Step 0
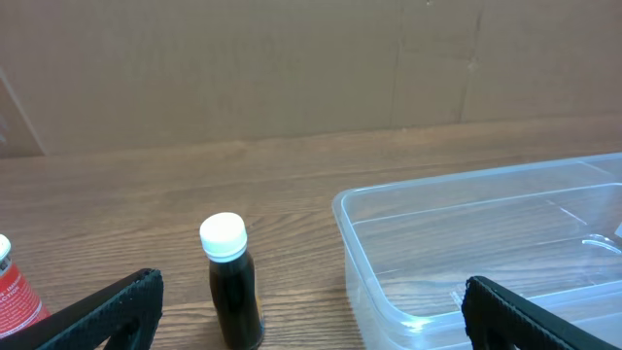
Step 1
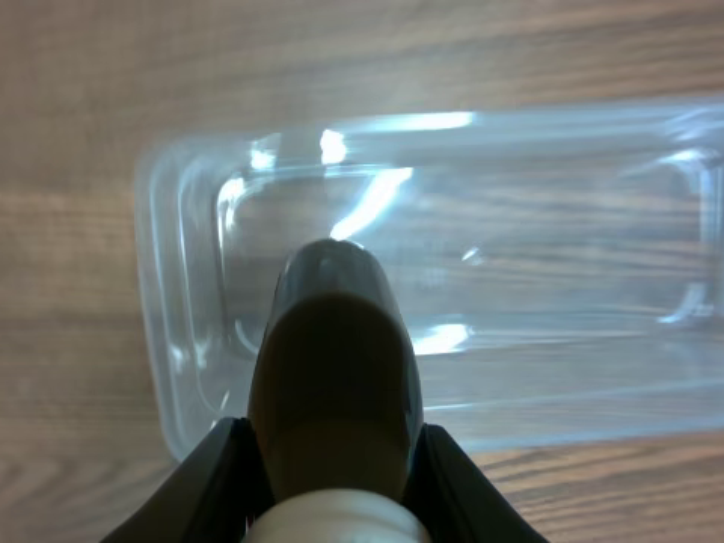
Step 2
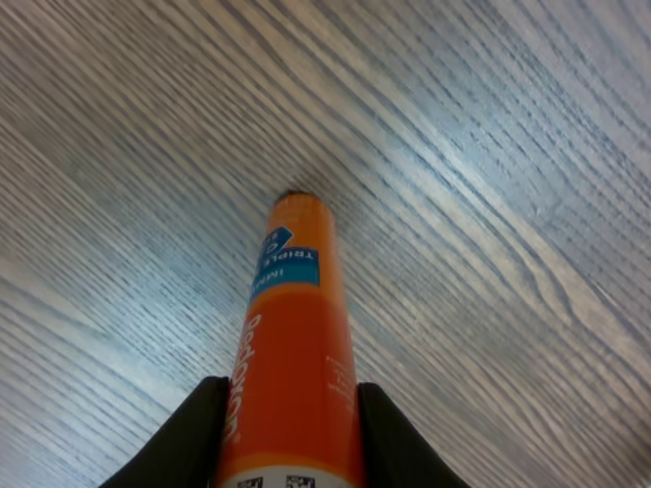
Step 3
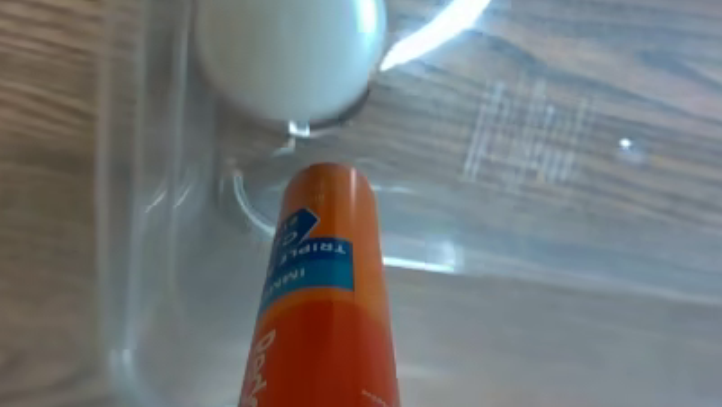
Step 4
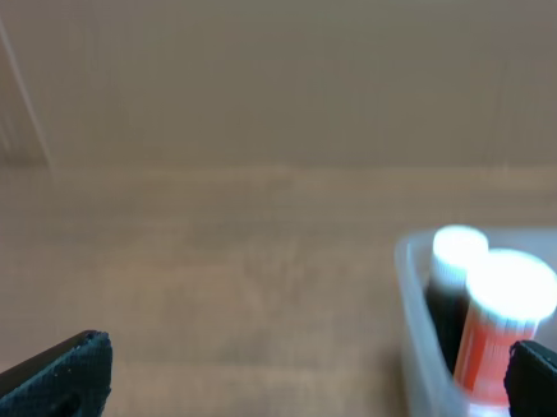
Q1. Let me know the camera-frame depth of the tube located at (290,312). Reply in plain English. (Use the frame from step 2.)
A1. It's about 0.099 m away.

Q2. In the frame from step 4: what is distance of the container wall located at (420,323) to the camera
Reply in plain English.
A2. It's about 0.202 m away.

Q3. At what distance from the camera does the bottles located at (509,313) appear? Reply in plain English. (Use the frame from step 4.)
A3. Roughly 0.147 m from the viewpoint.

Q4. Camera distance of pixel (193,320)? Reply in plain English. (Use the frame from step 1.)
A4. The depth is 0.278 m.

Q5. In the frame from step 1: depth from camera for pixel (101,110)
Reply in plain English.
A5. It's 0.257 m away.

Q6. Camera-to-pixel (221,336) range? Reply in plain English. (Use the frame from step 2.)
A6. It's 0.194 m away.

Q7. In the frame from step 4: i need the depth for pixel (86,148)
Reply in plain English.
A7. I'd say 0.656 m.

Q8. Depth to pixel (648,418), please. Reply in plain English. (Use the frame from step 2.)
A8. The camera is 0.208 m from pixel (648,418).

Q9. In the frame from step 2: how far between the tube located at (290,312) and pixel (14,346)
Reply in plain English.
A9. Just about 0.173 m.

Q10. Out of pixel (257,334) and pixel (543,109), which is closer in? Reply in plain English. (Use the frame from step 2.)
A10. Pixel (257,334) is closer to the camera.

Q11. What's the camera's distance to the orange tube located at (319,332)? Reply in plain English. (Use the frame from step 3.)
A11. Roughly 0.095 m.

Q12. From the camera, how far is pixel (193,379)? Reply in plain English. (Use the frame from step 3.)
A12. I'd say 0.239 m.

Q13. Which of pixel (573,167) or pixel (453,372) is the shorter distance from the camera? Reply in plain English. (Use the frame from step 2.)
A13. Pretty sure it's pixel (573,167).

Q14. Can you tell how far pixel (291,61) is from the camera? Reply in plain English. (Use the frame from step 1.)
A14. Depth: 0.267 m.

